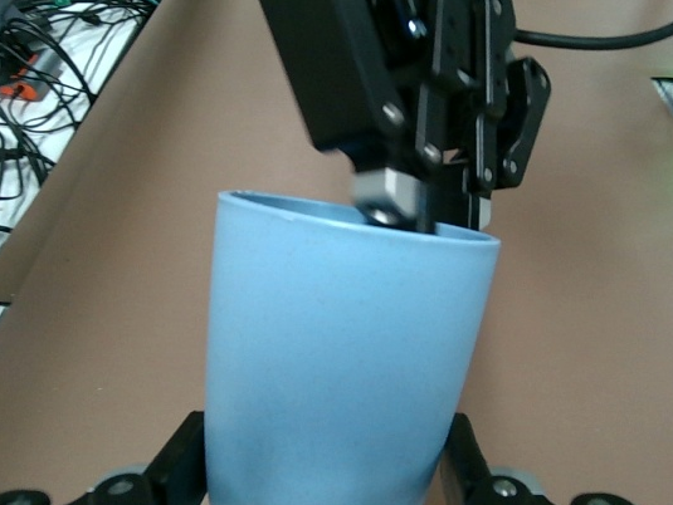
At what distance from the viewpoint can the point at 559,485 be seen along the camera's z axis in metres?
0.425

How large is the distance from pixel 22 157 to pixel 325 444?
60.7 cm

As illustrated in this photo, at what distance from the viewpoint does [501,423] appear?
1.502 feet

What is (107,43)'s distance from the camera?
2.495 ft

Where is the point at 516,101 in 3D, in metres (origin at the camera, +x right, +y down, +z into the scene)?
(0.078, -0.066, 0.206)

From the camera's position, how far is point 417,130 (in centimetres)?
14.9

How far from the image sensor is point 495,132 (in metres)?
0.190

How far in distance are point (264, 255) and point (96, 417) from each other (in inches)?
14.68

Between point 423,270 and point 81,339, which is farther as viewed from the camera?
point 81,339

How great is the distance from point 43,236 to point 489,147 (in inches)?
20.70

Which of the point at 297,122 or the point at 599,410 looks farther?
the point at 297,122

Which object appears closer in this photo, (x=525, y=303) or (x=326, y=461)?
(x=326, y=461)

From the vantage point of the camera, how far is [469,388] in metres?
0.478

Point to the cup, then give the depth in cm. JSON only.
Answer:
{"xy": [342, 366], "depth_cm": 15.6}

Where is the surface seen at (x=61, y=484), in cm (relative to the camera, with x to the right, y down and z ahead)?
(-22.4, 18.9, 40.7)

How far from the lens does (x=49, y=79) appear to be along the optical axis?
2.270ft

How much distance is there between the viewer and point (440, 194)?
177 millimetres

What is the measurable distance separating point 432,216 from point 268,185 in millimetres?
467
